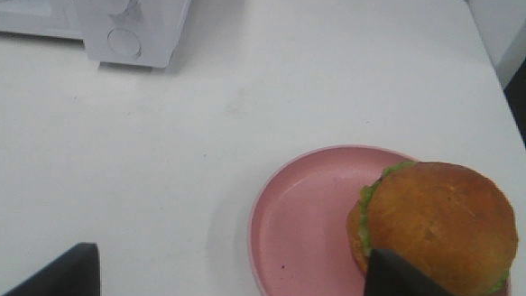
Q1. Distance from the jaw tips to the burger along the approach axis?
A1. 16.3 centimetres from the fingertips.

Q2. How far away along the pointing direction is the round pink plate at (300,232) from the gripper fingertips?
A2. Around 24.0 centimetres to go.

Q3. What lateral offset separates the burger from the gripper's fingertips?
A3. Estimate: 13.5 centimetres right.

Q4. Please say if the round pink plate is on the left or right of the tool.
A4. Hmm, right.

